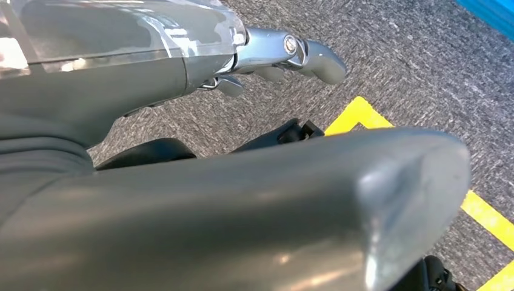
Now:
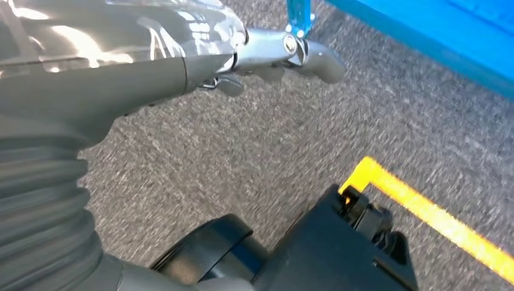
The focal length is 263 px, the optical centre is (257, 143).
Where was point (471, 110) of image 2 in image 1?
[479, 49]
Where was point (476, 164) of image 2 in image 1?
[469, 108]
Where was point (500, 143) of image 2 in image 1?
[500, 87]
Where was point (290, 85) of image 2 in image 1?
[287, 16]
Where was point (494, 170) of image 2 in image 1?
[487, 115]
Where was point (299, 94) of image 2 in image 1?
[296, 26]
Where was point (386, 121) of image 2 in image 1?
[384, 59]
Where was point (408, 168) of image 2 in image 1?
[399, 110]
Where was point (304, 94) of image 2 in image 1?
[301, 26]
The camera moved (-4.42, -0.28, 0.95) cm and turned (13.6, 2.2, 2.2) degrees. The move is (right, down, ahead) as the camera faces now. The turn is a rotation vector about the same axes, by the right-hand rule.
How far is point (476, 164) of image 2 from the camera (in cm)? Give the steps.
Match in image 1: (469, 108)
Lens distortion: small
Corrected for the turn = (469, 108) rotated by (-13.6, -2.2, -2.2) degrees = (451, 163)
Disparity in x = 451 − 476 = -25 px
Pixels from centre = 451 − 257 = 194 px
Depth = (focal length × move right − pixels from centre × move ahead) / disparity = (263 × (-4.42) − 194 × 0.95) / (-25) = (-1162.46 − 184.3) / (-25) = -1346.76 / (-25) = 53.9 cm
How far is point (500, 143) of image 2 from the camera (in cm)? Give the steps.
Match in image 1: (500, 87)
Lens distortion: small
Corrected for the turn = (500, 87) rotated by (-13.6, -2.2, -2.2) degrees = (475, 143)
Disparity in x = 475 − 500 = -25 px
Pixels from centre = 475 − 257 = 218 px
Depth = (focal length × move right − pixels from centre × move ahead) / disparity = (263 × (-4.42) − 218 × 0.95) / (-25) = (-1162.46 − 207.1) / (-25) = -1369.56 / (-25) = 54.8 cm
